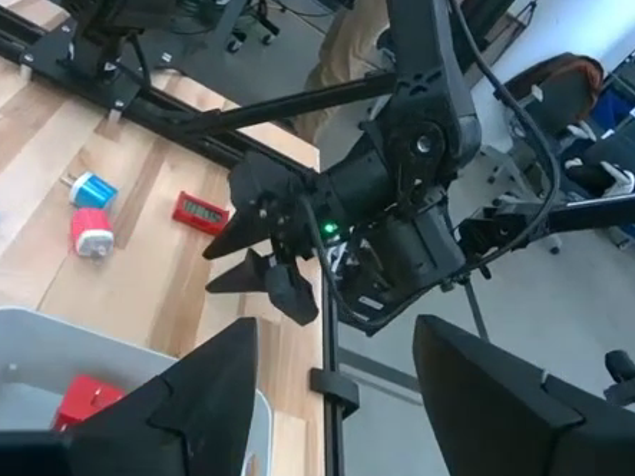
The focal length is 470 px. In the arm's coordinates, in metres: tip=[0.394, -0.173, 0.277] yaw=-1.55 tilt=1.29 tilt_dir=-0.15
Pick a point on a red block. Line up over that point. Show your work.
Red block: at (91, 394)
Going straight down, the gripper lands: below the image
Error right in the image ≈ -0.035 m
Error up in the image ≈ 0.100 m
Image right, in the arm's axes = (cos(yaw), sin(yaw)) = (cos(-1.55), sin(-1.55)) = (0.021, -1.000)
Image up, in the arm's axes = (-sin(yaw), cos(yaw)) = (1.000, 0.021)
Move = error right * image right + error up * image up = -0.035 * (0.021, -1.000) + 0.100 * (1.000, 0.021) = (0.099, 0.037) m
New position = tip + move = (0.394, -0.173) + (0.099, 0.037) = (0.493, -0.136) m
Distance to move = sqrt(0.099^2 + 0.037^2) = 0.106 m
Already lined up (within 0.02 m)? 0.106 >= 0.02, so no
